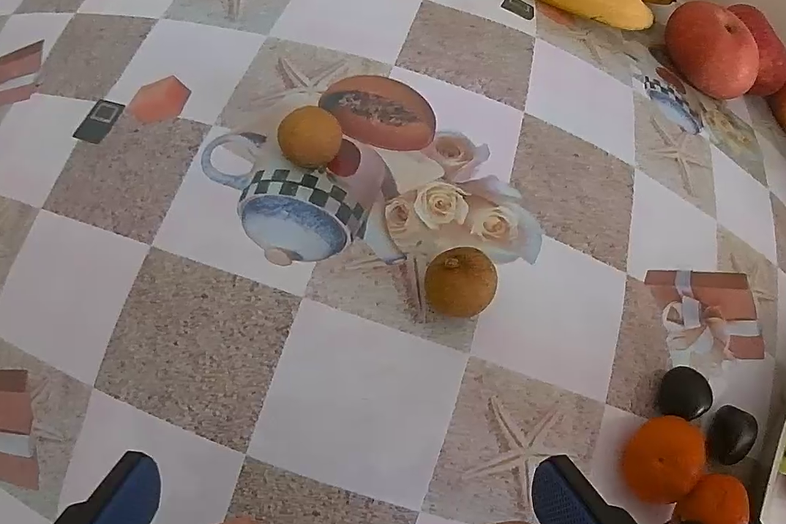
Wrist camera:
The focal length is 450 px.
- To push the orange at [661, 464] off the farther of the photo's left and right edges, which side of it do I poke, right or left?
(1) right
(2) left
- 1
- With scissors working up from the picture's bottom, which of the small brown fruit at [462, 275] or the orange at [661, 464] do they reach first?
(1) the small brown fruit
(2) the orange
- 2
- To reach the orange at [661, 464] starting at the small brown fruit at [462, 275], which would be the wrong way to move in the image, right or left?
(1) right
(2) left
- 2
